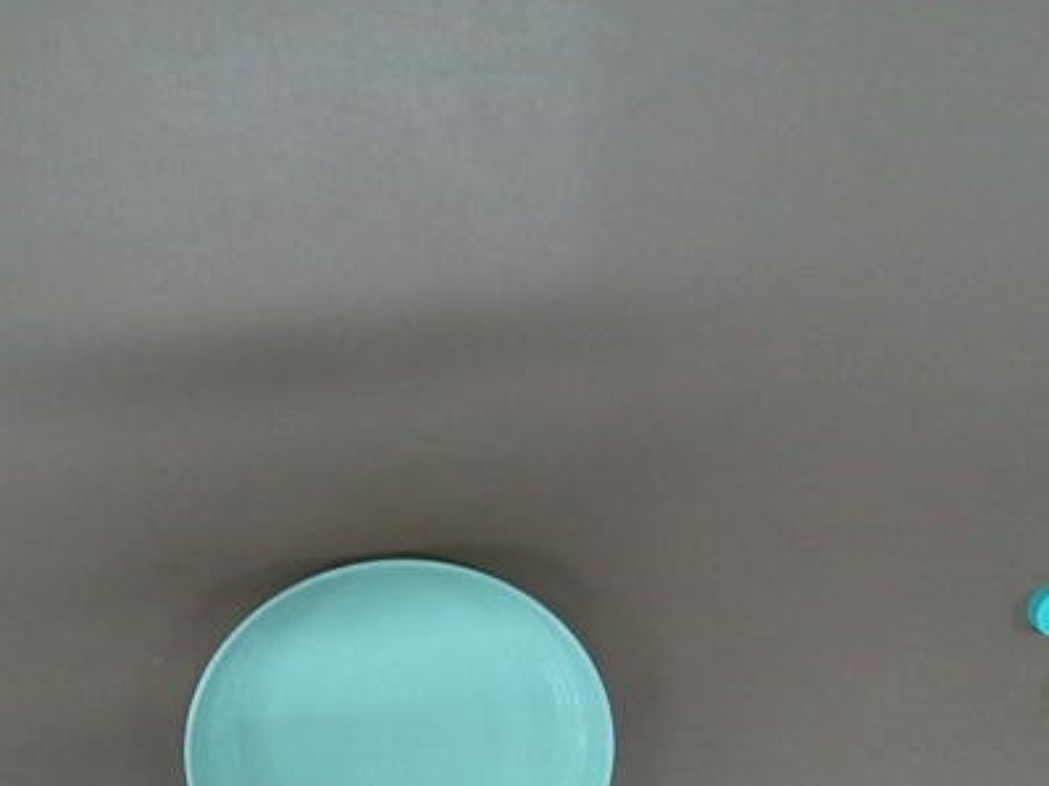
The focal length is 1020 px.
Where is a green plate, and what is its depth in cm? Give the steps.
Position in the image: (398, 729)
Edges: (185, 749), (613, 749)
Apparent size = 613 - 185 = 428 px
True size: about 19.7 cm
Depth = focal length * true size / apparent size = 1020 * 19.7 / 428 = 46.9 cm
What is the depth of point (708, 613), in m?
0.478
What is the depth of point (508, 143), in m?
0.414
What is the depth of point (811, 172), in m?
0.420
